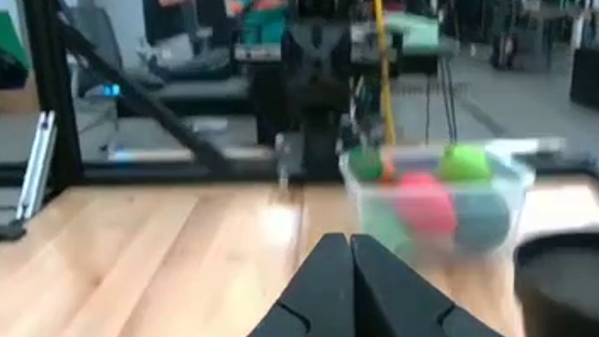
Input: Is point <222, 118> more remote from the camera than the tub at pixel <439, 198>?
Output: Yes.
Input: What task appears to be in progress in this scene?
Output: The specific task is unclear, although the scene may show preparation for sorting or moving the colourful objects in the container.
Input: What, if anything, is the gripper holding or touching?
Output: Nothing that can be seen
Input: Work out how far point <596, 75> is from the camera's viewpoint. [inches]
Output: Approx. 166.4 in.
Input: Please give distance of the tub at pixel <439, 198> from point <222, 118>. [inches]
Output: Approx. 28.6 in.
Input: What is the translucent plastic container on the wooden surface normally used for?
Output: It is normally used for storing and carrying small items.
